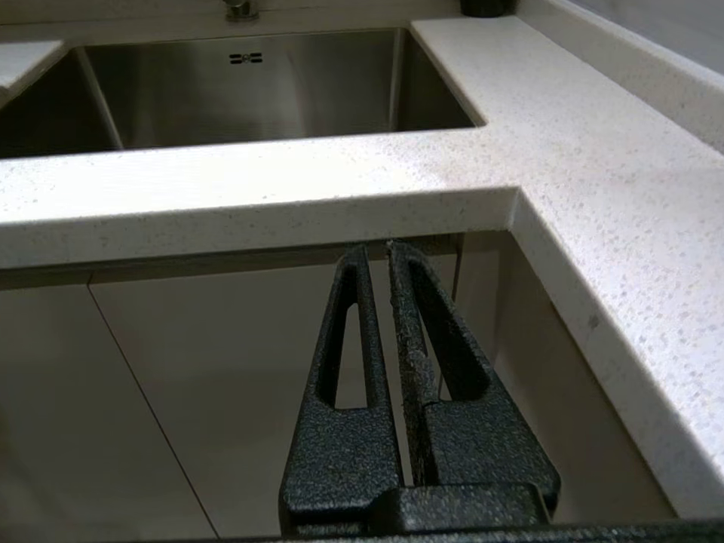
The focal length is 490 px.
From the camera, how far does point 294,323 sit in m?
0.453

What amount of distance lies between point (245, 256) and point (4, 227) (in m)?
0.170

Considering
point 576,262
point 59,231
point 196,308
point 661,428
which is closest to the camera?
point 661,428

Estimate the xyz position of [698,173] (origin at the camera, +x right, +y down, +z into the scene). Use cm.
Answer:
(25.6, -7.4, 37.5)

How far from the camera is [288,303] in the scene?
1.431ft

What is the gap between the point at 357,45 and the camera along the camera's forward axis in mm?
758

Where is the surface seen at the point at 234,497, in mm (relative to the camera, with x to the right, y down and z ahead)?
(-177, 311, 659)

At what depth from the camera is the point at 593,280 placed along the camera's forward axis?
0.286 m

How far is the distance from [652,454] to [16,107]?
700mm

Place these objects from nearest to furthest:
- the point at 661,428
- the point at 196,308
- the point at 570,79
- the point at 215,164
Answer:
the point at 661,428
the point at 215,164
the point at 196,308
the point at 570,79

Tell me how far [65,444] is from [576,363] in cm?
54.1

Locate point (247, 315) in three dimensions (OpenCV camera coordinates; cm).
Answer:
(-10.5, 4.0, 44.0)

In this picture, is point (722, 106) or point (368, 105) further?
point (368, 105)

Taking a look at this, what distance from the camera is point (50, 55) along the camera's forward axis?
654 millimetres

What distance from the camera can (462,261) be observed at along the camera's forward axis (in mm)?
429

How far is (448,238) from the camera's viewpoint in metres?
0.412

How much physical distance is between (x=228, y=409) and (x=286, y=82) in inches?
20.57

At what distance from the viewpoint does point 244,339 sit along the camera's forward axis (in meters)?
0.460

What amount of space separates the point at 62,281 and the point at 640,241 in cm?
43.6

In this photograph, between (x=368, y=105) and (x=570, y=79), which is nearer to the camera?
(x=570, y=79)

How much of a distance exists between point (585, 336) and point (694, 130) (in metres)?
0.261

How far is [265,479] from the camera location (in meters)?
0.636
